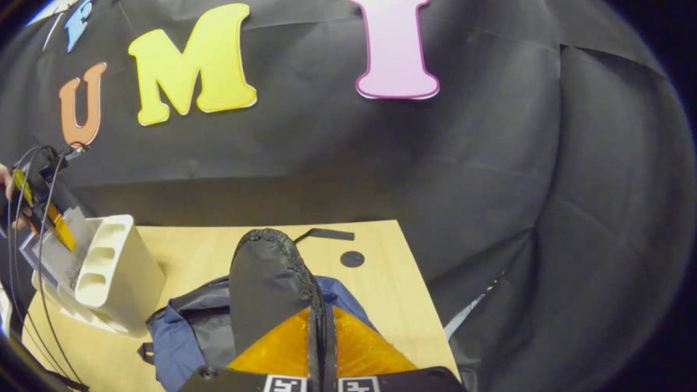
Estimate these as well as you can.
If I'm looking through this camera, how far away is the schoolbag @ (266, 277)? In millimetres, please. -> 166 mm
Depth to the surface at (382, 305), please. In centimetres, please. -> 44.4 cm
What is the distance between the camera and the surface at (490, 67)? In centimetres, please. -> 45.4 cm
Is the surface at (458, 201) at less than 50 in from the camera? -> yes
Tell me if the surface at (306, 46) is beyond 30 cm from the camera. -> yes
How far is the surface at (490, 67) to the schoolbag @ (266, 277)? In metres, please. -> 0.635 m
